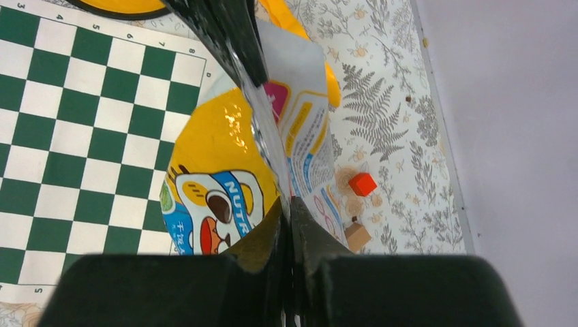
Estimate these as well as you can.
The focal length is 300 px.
Depth to pixel (158,97), please. Give it in cm. Roughly is fine.
Answer:
36 cm
I'd like to know which is nearer the camera: pixel (204,159) or pixel (195,77).
Answer:
pixel (204,159)
Is pixel (116,86) nearer than 20 cm to the camera or not? (yes/no)
Answer:
no
Which is the more distant of pixel (58,47) and pixel (295,200)?
Answer:
pixel (58,47)
How far back from the lens is pixel (117,184) in cm? Roughly is fine.
Answer:
35 cm
How far would I have to move to get from pixel (295,200) to pixel (117,184) in a straight line in cm? Roughly is fine.
Answer:
30 cm
